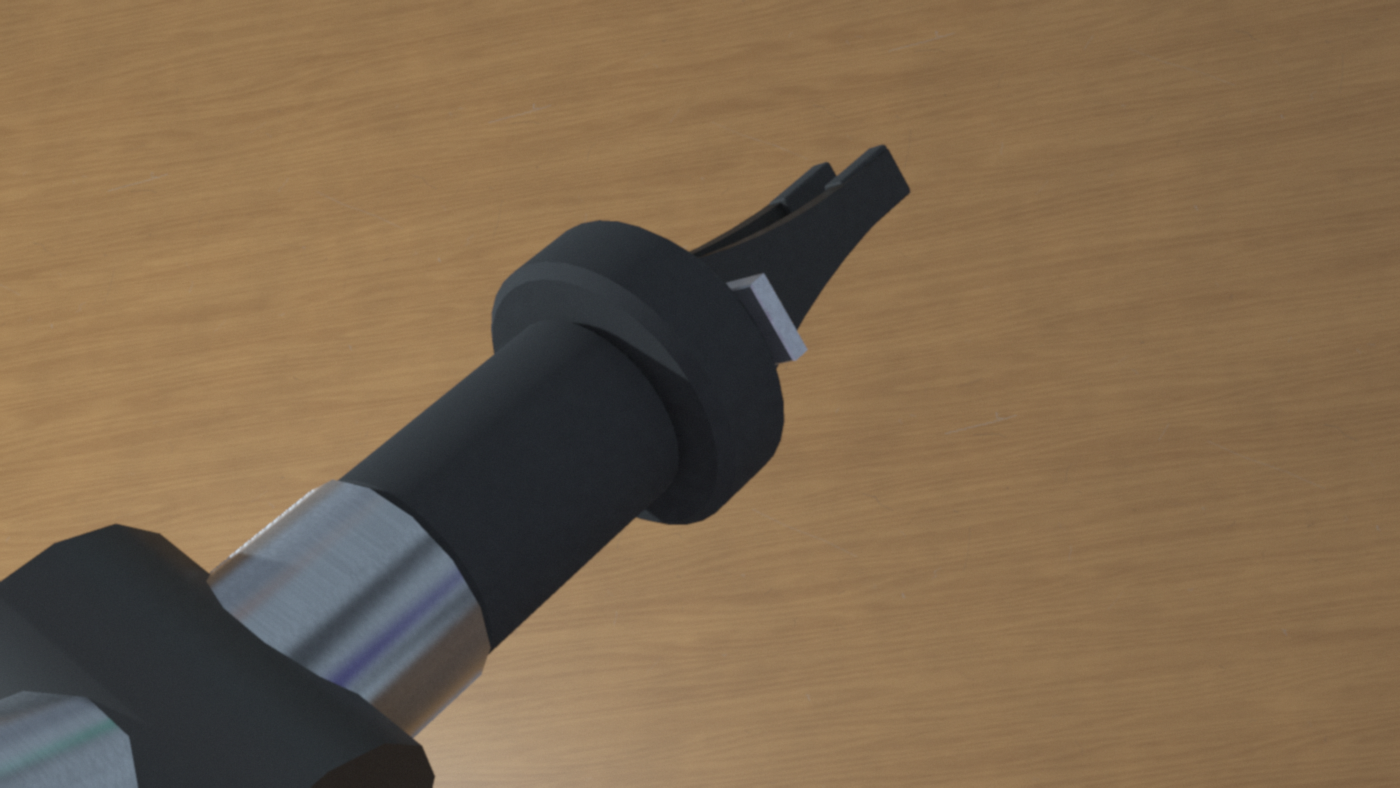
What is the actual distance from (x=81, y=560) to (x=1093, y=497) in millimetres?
1063

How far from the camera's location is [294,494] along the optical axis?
1.540 metres

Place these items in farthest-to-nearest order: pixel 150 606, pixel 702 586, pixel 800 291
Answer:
pixel 702 586 → pixel 800 291 → pixel 150 606

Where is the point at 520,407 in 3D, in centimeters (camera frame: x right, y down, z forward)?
(-4.3, 0.3, 49.4)

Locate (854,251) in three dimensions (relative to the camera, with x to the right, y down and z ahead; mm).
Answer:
(113, -105, 1529)

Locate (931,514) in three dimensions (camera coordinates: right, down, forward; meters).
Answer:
(0.160, 0.083, 1.441)

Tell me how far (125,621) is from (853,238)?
0.233 metres

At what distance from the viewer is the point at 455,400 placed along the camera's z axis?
0.499 metres

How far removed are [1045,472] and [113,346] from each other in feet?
2.372

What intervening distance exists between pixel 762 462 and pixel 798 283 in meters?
0.052

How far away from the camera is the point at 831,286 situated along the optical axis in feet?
4.994

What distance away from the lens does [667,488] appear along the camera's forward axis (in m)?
0.537

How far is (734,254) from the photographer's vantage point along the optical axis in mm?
542

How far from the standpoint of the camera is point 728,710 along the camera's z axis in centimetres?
141.6

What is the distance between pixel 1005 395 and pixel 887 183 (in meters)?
0.896

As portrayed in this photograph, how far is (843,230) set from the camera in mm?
571

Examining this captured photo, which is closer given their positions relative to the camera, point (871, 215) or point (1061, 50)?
point (871, 215)

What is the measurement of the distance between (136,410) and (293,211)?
196 mm

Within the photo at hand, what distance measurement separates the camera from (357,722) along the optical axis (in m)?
0.427

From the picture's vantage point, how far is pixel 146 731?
41.3 centimetres

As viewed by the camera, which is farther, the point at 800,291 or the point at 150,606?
the point at 800,291

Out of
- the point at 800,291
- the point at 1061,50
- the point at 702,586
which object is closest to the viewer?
the point at 800,291
